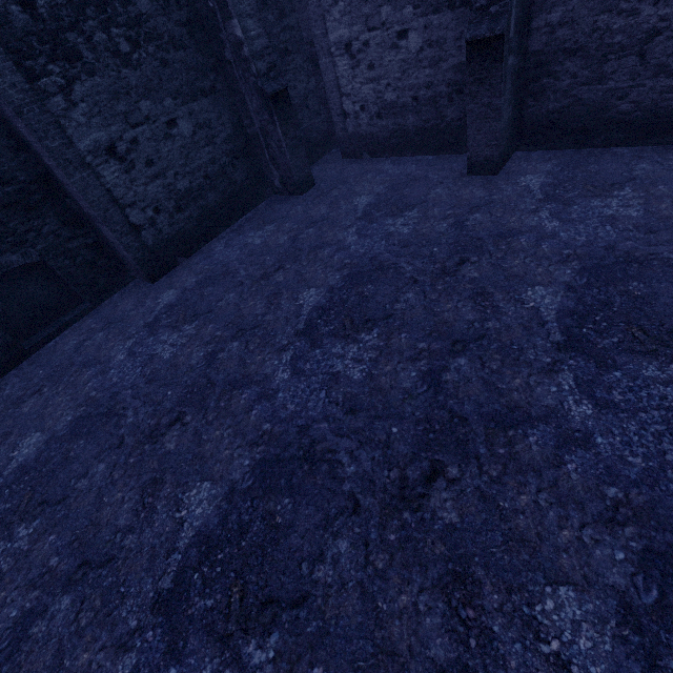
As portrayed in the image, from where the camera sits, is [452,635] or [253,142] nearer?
[452,635]

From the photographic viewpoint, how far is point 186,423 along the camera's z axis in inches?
173

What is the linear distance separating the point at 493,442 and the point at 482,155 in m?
5.88

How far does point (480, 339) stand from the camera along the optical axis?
408cm

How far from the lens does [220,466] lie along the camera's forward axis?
3822 mm

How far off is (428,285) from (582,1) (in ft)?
17.0

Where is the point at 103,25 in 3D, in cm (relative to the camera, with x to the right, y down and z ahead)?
(-398, -531, 575)

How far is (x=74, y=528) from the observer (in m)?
3.77

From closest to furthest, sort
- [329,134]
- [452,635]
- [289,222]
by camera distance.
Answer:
[452,635]
[289,222]
[329,134]

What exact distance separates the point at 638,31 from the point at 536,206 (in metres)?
2.89

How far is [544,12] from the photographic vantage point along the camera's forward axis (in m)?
5.62

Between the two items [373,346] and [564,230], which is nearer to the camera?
[373,346]

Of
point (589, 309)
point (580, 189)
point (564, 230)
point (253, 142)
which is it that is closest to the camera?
point (589, 309)

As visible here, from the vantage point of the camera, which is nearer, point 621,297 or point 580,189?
point 621,297

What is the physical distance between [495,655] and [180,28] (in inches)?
401

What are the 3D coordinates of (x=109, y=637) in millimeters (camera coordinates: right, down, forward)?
(-1973, 2623, 2930)

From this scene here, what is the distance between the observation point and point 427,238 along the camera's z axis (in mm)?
5879

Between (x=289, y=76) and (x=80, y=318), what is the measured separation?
7904 millimetres

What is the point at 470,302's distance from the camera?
4543 millimetres

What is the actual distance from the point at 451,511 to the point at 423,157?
8.22 meters

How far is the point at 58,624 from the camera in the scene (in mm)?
3121

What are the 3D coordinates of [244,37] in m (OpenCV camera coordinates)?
(-1.82, -5.91, 6.64)

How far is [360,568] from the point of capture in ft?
9.16
